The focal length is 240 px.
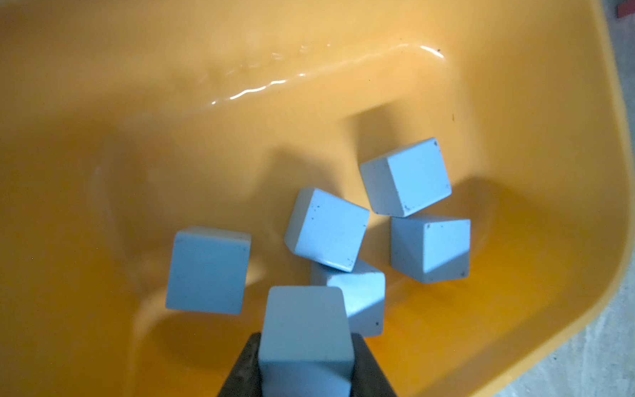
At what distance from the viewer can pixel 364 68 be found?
5.87 inches

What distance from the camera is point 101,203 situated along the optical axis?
4.33 inches

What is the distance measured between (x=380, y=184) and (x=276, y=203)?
58mm

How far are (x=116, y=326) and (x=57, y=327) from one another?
0.084 feet

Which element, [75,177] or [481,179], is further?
[481,179]

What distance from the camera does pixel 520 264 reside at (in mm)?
139

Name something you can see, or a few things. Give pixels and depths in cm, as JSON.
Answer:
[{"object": "sixth cube", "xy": [303, 313], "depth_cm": 7.8}]

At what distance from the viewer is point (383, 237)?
0.501 ft

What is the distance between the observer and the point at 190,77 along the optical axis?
103 mm

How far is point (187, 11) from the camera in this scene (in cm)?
7.7

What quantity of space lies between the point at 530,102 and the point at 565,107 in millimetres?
15

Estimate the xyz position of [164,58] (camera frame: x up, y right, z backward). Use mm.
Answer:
(50, -58, -89)

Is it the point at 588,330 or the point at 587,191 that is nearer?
the point at 587,191

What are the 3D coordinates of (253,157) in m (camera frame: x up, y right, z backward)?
(0.021, -0.036, -0.131)

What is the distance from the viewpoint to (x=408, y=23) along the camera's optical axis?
13.9 centimetres

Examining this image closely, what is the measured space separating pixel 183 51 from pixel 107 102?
0.122 ft

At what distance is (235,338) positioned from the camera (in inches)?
5.06

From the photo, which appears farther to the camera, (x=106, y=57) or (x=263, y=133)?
(x=263, y=133)
